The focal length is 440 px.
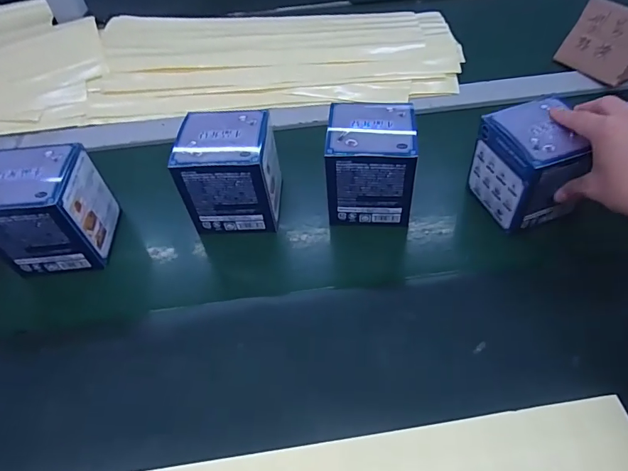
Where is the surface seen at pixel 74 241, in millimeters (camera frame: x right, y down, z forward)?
(-216, 6, 408)

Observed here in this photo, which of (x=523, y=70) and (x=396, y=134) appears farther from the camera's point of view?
(x=523, y=70)

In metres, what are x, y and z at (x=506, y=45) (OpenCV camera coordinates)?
(0.283, -0.280, 0.632)

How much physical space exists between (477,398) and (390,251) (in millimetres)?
166

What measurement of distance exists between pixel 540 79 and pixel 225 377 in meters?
0.556

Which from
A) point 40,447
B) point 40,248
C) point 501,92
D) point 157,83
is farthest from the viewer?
point 157,83

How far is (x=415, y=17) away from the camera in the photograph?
2.246ft

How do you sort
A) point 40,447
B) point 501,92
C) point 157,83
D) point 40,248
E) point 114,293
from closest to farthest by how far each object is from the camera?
point 40,447 → point 40,248 → point 114,293 → point 501,92 → point 157,83

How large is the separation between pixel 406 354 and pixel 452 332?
0.147ft

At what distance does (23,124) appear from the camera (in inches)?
23.46

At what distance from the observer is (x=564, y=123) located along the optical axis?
0.371 m

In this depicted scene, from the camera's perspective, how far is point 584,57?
1.850 feet

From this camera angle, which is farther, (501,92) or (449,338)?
(501,92)

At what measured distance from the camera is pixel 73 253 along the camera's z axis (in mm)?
418

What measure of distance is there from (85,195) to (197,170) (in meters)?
0.111

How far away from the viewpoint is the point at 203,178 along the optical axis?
39.9 centimetres

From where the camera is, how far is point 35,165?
1.304 ft

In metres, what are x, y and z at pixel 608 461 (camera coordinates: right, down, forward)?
(0.200, 0.154, 0.287)

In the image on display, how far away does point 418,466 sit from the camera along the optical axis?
300mm

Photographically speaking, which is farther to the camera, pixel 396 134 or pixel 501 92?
pixel 501 92

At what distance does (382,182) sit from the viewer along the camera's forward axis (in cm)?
39.9

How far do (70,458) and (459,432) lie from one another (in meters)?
0.290

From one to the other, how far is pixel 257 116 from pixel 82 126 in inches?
11.77
